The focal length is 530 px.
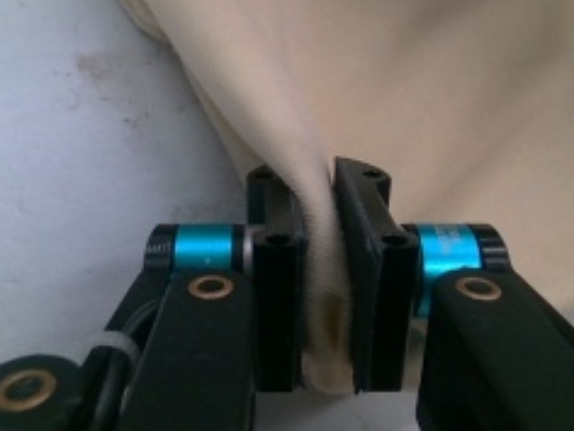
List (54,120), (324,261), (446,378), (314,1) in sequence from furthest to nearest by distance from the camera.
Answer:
(314,1) > (54,120) > (324,261) > (446,378)

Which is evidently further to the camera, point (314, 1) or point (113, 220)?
point (314, 1)

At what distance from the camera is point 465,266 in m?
0.082

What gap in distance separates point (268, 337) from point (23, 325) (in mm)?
46

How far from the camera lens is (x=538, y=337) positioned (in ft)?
0.213

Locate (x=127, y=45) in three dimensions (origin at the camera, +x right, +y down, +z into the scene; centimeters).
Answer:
(-3.9, -4.2, 12.7)

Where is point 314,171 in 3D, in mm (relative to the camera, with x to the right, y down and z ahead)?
(5, -8, 97)

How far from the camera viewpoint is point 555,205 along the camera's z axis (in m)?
0.129

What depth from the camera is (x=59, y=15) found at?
4.92 inches

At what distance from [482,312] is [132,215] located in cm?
7.0

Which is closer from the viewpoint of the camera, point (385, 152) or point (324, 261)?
point (324, 261)

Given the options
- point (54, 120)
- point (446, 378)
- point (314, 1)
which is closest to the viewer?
point (446, 378)

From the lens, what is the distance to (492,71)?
0.488 ft

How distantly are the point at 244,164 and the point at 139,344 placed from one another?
0.049 m

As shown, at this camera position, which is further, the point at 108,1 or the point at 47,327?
the point at 108,1

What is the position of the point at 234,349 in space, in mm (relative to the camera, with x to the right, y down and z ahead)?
(-6, 15, 61)

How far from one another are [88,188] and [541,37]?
14.0 cm

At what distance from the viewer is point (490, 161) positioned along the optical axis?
0.127m

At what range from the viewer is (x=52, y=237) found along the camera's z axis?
10.1cm

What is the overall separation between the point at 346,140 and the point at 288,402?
0.056m

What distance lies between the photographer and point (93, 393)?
0.198ft

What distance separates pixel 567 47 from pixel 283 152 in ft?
0.383

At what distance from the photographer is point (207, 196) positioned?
0.382 ft
